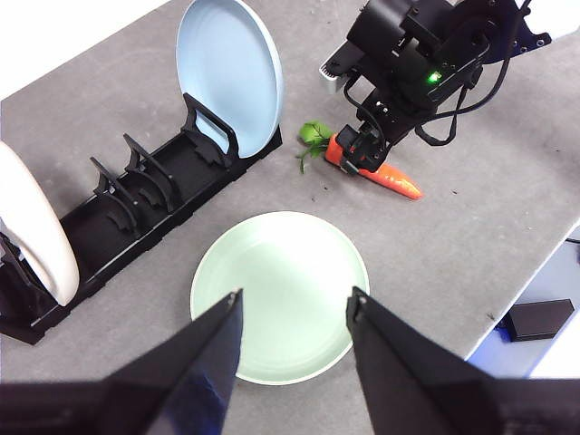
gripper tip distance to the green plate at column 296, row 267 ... 362 millimeters
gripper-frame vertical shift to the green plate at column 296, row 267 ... 157 millimeters down
